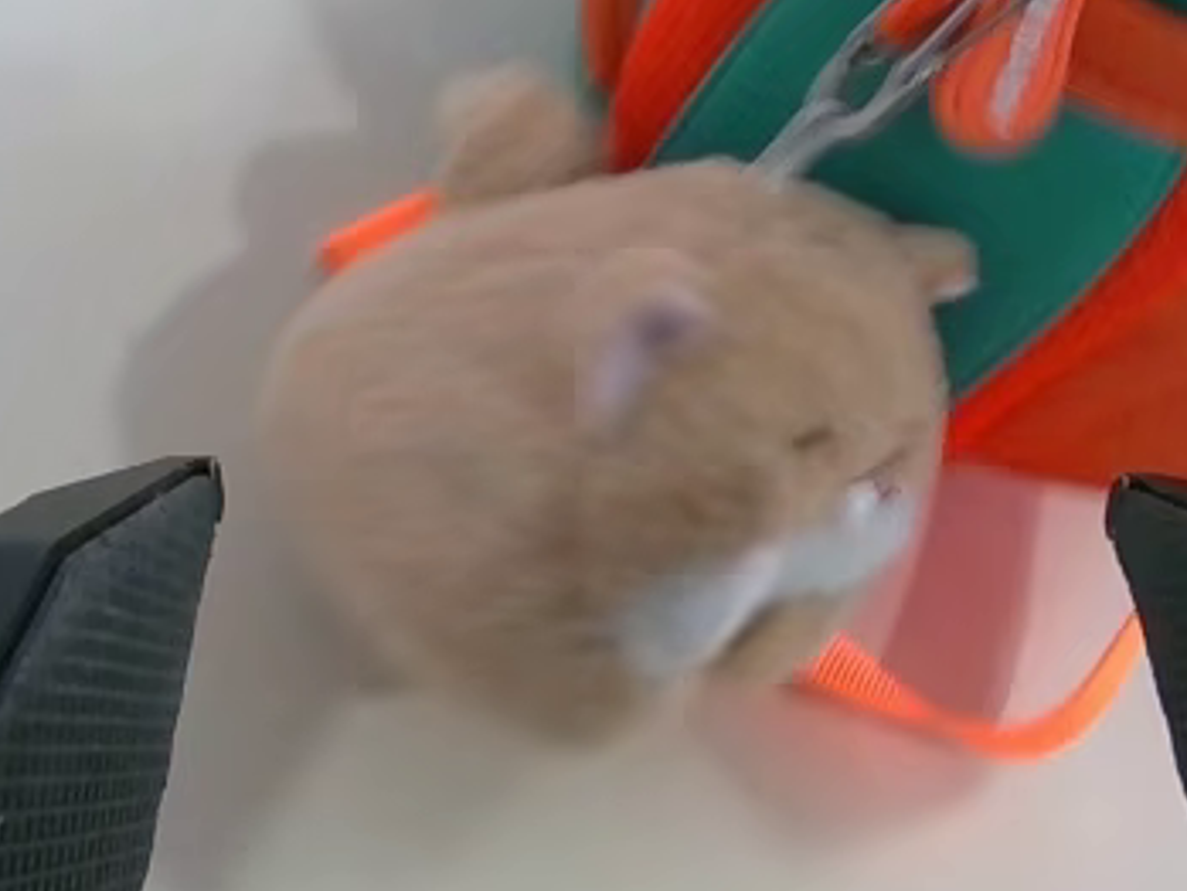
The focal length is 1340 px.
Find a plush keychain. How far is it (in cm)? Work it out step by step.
Location: (600, 436)
Endpoints: (302, 314), (909, 544)
Size in pixels = sqrt((909 - 302)^2 + (544 - 314)^2) = 649 px
True size ≈ 6.6 cm
Distance = focal length * true size / size in pixels = 1340 * 6.6 / 649 = 13.6 cm
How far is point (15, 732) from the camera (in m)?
0.066
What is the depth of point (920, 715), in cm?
18.5
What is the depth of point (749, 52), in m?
0.148
